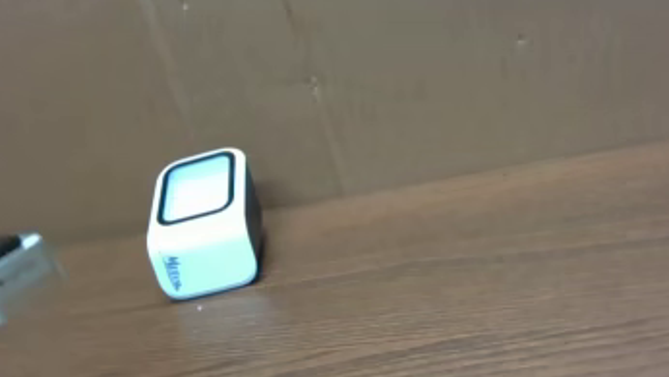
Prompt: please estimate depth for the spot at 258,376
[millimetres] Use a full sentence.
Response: The distance from the camera to the spot at 258,376 is 413 millimetres.

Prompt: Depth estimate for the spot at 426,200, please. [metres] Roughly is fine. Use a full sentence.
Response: The z-distance from the camera to the spot at 426,200 is 0.59 metres.

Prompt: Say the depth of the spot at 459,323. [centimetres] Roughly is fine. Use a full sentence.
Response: Along the camera's viewing axis, the spot at 459,323 is 41 centimetres out.

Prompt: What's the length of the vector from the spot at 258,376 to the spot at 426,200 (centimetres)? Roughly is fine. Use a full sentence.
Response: The actual distance between the spot at 258,376 and the spot at 426,200 is close to 25 centimetres.

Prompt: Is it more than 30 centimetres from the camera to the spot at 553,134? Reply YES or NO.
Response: YES

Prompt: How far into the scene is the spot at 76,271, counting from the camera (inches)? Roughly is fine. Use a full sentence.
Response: The depth of the spot at 76,271 is 26 inches.

